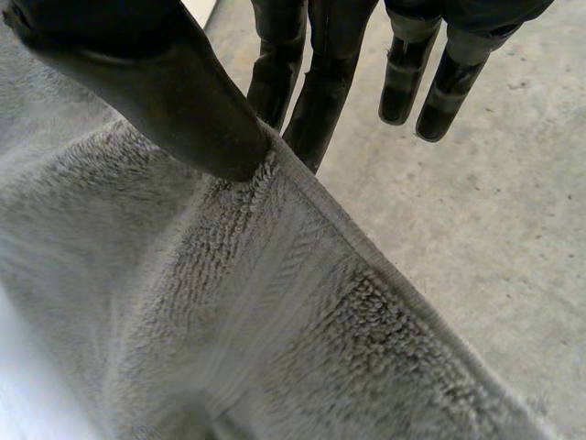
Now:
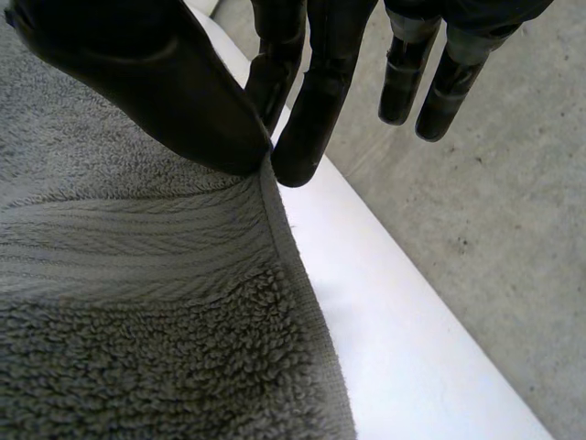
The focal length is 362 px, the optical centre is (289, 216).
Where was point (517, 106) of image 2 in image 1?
[383, 225]
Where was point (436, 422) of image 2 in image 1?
out of view
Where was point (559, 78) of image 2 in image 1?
[402, 205]
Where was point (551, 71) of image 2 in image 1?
[396, 201]
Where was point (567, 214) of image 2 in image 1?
[431, 293]
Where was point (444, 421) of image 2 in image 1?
out of view
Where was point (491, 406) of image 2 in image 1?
out of view
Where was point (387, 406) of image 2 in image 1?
out of view
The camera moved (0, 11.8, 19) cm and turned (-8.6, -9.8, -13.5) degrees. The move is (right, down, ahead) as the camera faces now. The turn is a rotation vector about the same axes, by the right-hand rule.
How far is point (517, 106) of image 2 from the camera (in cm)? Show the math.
In image 1: (383, 225)
Lens distortion: small
Without the rotation = (383, 225) rotated by (8.6, 9.8, 13.5) degrees = (454, 201)
Shift in y = 201 - 106 = 95 px
Pixels from centre = 201 - 216 = -15 px
Depth = (focal length · move down - pixels from centre · move ahead) / shift = (362 · 11.8 - (-15) · 19) / 95 = (4271.6 - (-285)) / 95 = 4556.6 / 95 = 48.0 cm
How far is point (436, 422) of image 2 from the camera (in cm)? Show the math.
In image 1: out of view, so can't triangulate
Estimated depth ≈ 35.5 cm
